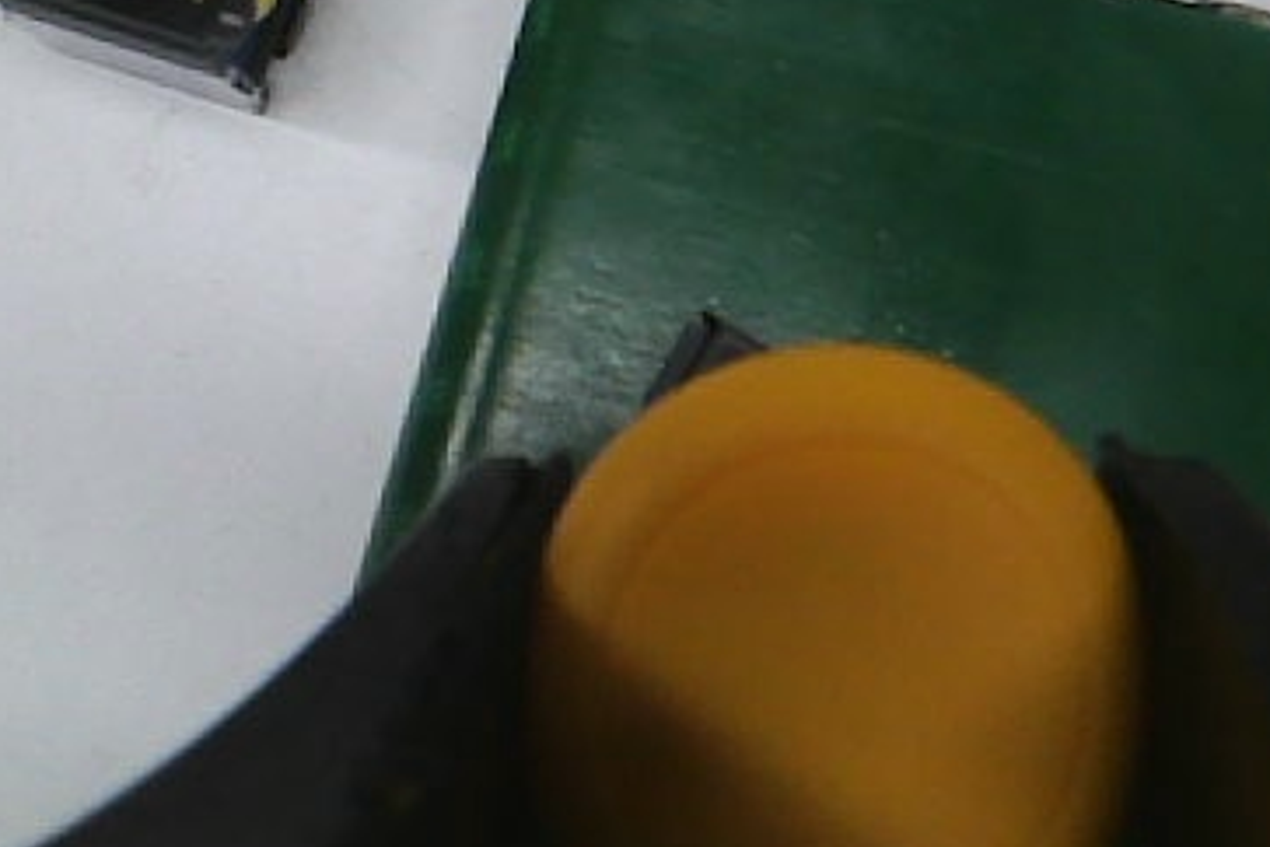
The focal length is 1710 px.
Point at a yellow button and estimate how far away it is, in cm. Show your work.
Location: (837, 624)
Edges: (533, 684), (1135, 684)
Span in the image = 1135 − 533 = 602 px
Physical span ≈ 3.8 cm
Depth = focal length × physical span / span in the image = 1710 × 3.8 / 602 = 10.8 cm
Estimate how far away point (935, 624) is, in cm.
10.7
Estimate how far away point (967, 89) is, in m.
0.204
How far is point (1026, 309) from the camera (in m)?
0.200
